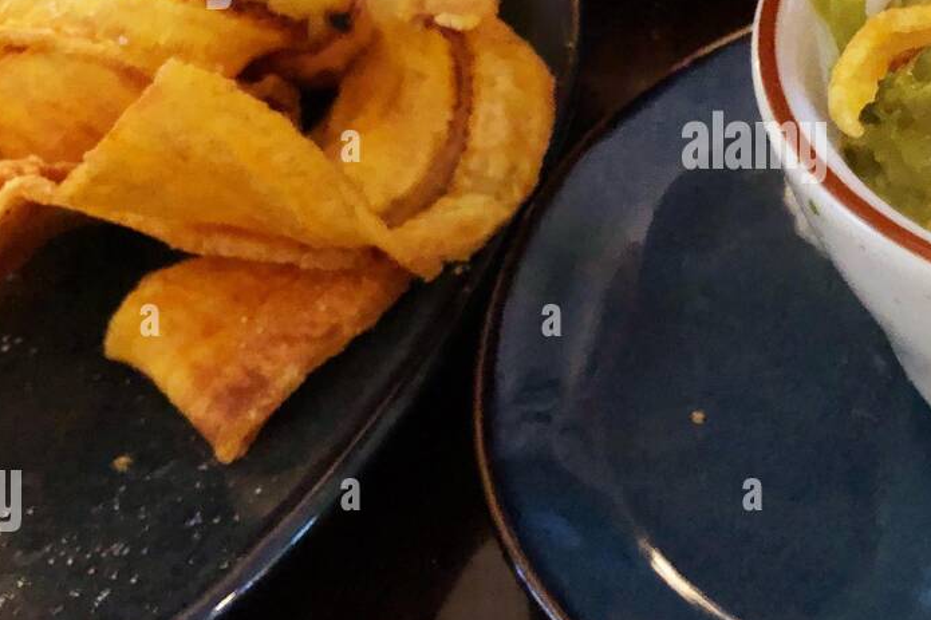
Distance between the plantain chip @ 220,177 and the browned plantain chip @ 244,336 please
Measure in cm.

The distance is about 1.9 centimeters.

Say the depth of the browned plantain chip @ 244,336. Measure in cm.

The browned plantain chip @ 244,336 sits about 25.7 centimeters away.

